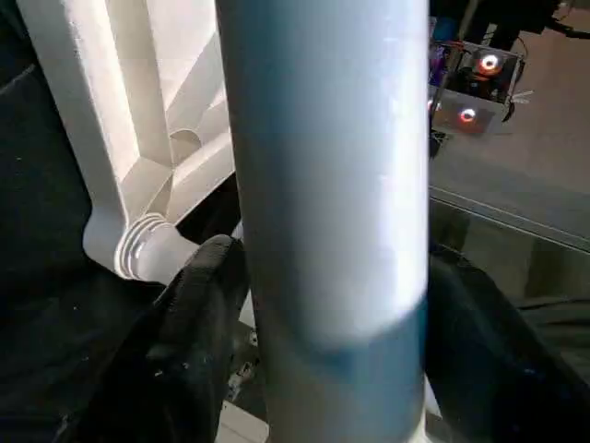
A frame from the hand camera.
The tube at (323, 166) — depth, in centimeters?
6.9 cm.
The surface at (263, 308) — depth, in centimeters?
8.2 cm.
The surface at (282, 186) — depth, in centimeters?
7.3 cm.
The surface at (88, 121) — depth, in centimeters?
22.7 cm.
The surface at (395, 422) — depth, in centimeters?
8.2 cm.
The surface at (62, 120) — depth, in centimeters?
23.1 cm.
